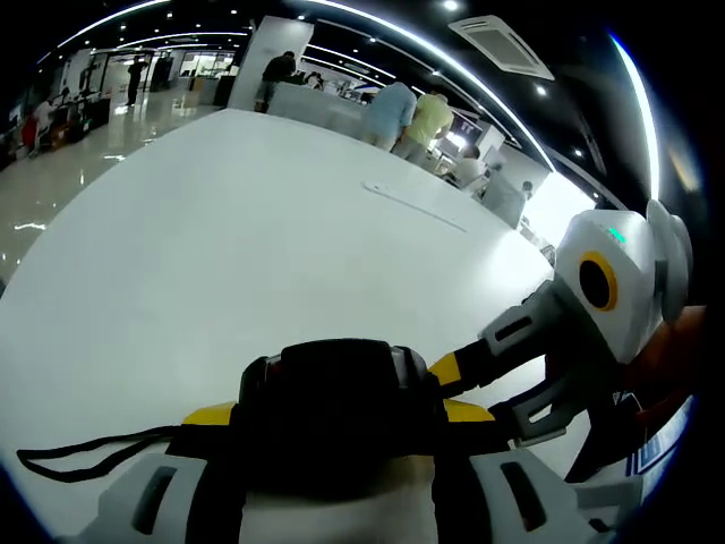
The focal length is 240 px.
Prompt: The point at (515, 147) — depth, in cm?
Response: 399.0 cm

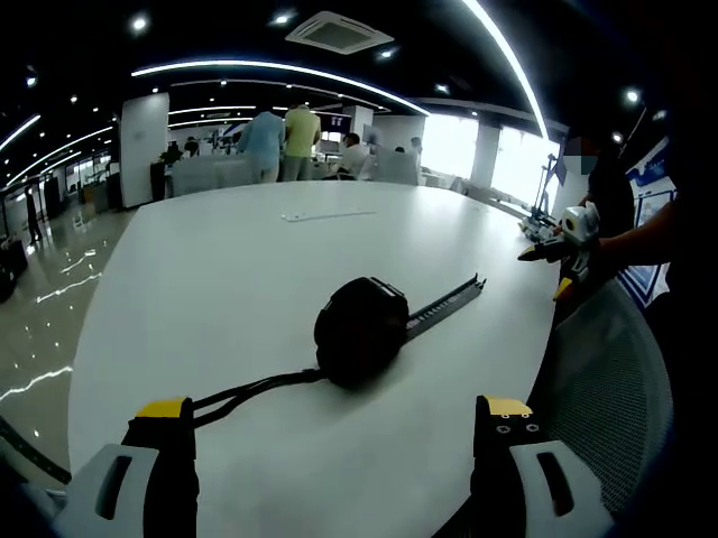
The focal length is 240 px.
Prompt: The tape measure located at (359, 330) — depth, in cm?
Response: 18.3 cm

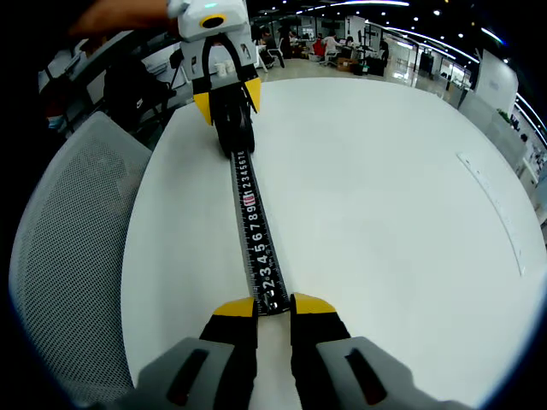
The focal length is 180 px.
Prompt: The point at (360, 107) — depth, in cm?
Response: 30.9 cm

